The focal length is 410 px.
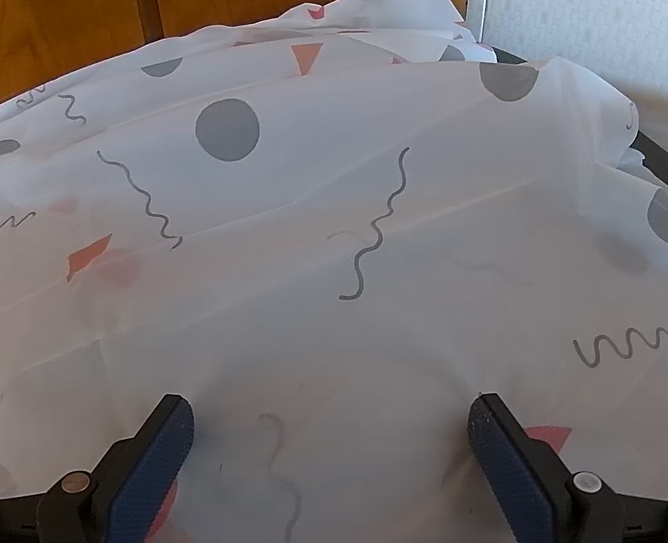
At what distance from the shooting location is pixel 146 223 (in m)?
0.173

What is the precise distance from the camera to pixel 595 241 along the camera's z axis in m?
0.158

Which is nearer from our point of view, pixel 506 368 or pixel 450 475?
pixel 450 475

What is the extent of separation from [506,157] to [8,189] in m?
0.288

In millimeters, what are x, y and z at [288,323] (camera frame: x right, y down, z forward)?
(-15, 17, 132)

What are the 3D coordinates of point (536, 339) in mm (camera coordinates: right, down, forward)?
(70, 23, 126)

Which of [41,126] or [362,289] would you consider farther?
[41,126]

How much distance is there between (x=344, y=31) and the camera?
28.6cm

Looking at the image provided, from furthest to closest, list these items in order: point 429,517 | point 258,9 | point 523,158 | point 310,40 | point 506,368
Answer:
point 258,9 > point 310,40 > point 523,158 > point 506,368 > point 429,517

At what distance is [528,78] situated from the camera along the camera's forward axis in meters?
0.157

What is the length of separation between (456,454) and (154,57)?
0.371m

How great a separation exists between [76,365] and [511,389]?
0.483 ft

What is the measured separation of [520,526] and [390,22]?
346 mm

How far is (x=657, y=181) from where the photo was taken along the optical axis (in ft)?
0.616

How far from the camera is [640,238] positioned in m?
0.150

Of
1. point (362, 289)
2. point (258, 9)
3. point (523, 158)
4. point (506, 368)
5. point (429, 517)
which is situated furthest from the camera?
point (258, 9)

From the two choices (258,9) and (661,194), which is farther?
(258,9)

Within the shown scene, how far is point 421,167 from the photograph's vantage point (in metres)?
0.174

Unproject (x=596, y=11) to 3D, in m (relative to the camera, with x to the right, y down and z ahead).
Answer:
(0.262, -0.263, 0.279)

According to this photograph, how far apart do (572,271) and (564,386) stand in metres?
0.055

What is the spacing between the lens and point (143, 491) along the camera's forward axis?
0.072 m

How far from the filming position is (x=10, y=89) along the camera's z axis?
268 mm

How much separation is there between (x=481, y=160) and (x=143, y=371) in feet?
0.531
